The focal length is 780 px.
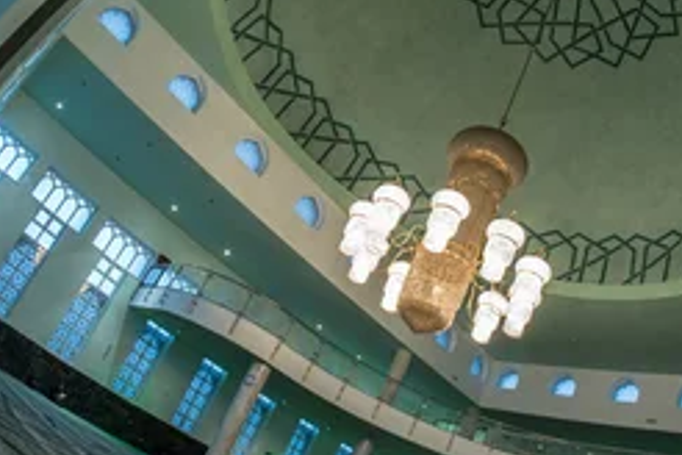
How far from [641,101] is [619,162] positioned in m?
1.65

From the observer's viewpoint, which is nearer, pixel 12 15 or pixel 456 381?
pixel 12 15

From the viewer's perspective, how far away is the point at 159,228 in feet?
62.8

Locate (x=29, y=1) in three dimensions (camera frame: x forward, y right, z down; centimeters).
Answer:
(596, -226, -167)

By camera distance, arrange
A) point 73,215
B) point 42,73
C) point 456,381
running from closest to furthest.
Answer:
point 42,73, point 73,215, point 456,381

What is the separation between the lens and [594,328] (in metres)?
19.0

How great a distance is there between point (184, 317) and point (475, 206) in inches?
325

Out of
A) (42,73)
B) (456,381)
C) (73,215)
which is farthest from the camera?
(456,381)

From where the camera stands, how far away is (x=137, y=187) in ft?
60.3

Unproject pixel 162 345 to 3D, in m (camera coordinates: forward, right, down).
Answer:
(19.65, -4.29, 2.88)

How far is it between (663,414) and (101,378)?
1317cm

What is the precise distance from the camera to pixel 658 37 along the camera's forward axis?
55.1 ft

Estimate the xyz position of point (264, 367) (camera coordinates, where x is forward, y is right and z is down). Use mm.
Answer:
(16602, -1521, 2929)

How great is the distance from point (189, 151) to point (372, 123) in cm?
550

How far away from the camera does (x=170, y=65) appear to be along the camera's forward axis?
1583cm

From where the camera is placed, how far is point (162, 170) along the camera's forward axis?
16.9 metres

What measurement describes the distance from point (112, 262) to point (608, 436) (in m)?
13.0

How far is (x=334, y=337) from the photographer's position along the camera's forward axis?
20.7 metres

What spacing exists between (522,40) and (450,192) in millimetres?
10033

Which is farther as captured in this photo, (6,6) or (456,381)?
(456,381)

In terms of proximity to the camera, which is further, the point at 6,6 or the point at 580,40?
the point at 580,40

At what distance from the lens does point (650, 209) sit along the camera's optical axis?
1838 cm

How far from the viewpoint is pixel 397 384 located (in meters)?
17.5
